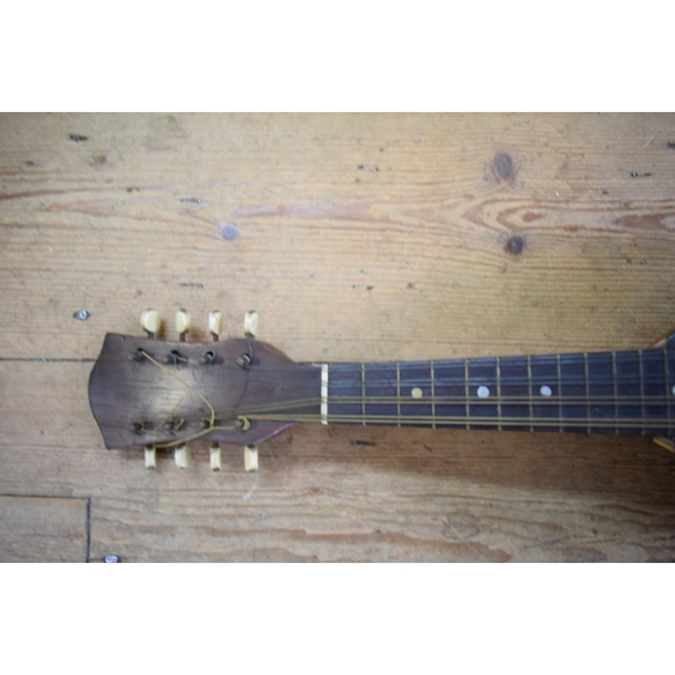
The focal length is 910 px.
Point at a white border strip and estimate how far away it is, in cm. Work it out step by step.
Pixel: (324, 393)
Opposite edges: (324, 363), (324, 423)
Size in pixels = 423 − 363 = 60 px
Real size ≈ 3.0 cm
Distance from the camera = focal length × real size / size in pixels = 910 × 3.0 / 60 = 45.5 cm
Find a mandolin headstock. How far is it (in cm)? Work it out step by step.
Pixel: (195, 389)
Opposite edges: (89, 389), (316, 389)
Size in pixels = 316 − 89 = 227 px
Real size ≈ 11.4 cm
Distance from the camera = focal length × real size / size in pixels = 910 × 11.4 / 227 = 45.7 cm
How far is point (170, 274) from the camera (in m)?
0.50
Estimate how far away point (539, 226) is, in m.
0.50
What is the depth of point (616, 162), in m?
0.50
